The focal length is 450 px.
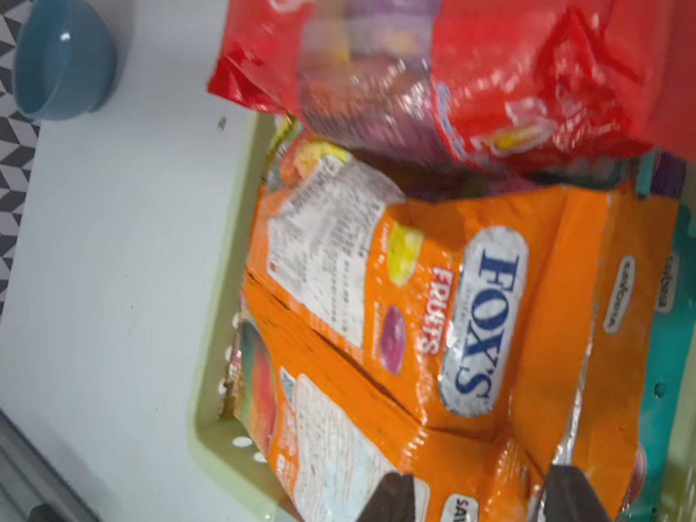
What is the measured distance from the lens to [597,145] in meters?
0.098

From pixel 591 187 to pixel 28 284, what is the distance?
1.946ft

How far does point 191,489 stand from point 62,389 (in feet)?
0.673

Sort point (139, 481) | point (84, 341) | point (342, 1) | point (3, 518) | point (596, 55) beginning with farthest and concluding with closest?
point (3, 518) → point (84, 341) → point (139, 481) → point (342, 1) → point (596, 55)

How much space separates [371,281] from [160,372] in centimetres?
31.6

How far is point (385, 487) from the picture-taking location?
0.086 metres

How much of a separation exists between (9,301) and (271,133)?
496 mm

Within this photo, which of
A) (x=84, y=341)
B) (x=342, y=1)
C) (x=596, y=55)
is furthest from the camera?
(x=84, y=341)

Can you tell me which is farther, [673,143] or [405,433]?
[405,433]

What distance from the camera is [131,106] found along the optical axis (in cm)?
45.4

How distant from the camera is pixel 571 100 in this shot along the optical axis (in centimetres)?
9.0

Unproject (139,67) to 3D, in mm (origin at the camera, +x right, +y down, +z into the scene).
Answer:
(-182, -166, 448)

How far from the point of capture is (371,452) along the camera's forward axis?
0.124 m

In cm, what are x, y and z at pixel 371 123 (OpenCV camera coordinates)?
(0.8, -3.7, 12.9)

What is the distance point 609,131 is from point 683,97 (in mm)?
18

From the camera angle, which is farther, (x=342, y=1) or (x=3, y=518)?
(x=3, y=518)

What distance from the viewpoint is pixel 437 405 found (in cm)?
11.0

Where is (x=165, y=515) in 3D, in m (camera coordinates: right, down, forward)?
(-0.127, 0.172, 0.379)

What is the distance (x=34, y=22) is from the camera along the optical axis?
1.592 feet

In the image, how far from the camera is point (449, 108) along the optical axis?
106mm

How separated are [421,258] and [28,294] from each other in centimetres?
56.0

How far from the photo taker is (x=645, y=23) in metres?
0.077
